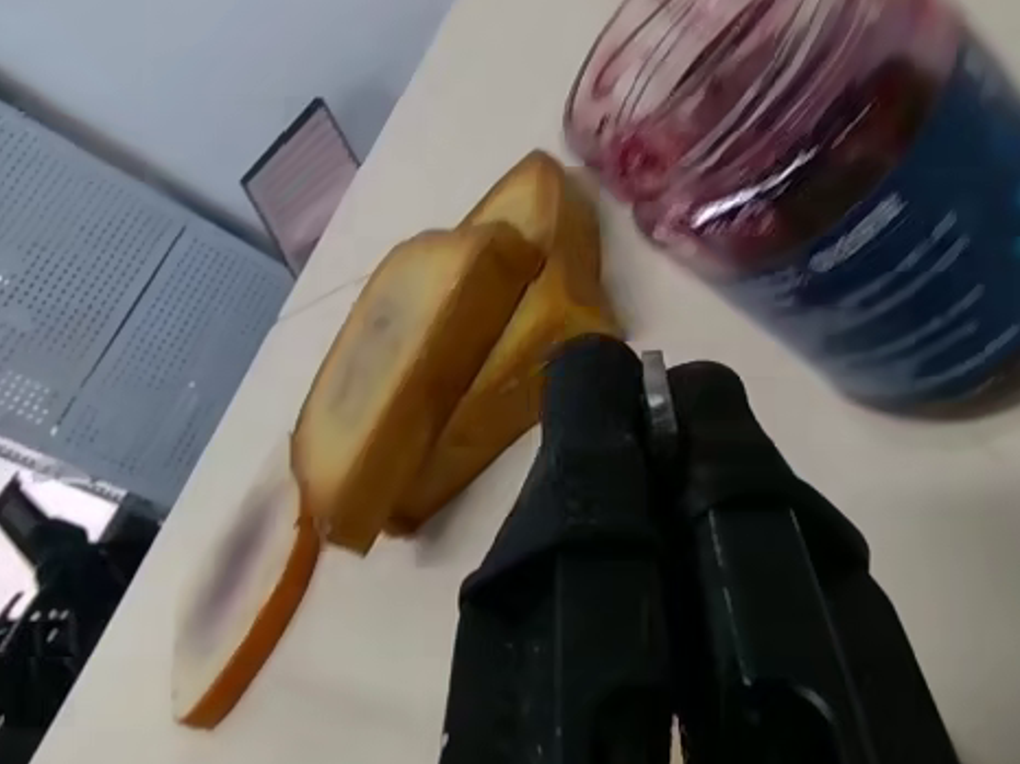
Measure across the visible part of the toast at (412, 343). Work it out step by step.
Actual span: about 10.8 cm
Edges: (307, 519), (483, 227)
Apparent span = sqrt((483 - 307)^2 + (519 - 227)^2) = 341 px
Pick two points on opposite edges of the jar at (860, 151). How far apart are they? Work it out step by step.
Actual span: about 5.1 cm
Edges: (722, 290), (975, 38)
Apparent span = sqrt((975 - 722)^2 + (290 - 38)^2) = 357 px
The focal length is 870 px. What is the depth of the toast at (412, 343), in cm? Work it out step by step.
Distance from the camera = focal length * actual span / apparent span = 870 * 10.8 / 341 = 27.6 cm
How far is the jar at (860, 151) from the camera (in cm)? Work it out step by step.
Distance from the camera = focal length * actual span / apparent span = 870 * 5.1 / 357 = 12.4 cm
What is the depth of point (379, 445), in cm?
26.5
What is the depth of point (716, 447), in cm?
8.0
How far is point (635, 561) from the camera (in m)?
0.07
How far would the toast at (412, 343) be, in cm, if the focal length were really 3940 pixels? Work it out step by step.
Distance from the camera = focal length * actual span / apparent span = 3940 * 10.8 / 341 = 124.8 cm
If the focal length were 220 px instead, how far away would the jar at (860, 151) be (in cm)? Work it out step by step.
Distance from the camera = focal length * actual span / apparent span = 220 * 5.1 / 357 = 3.1 cm
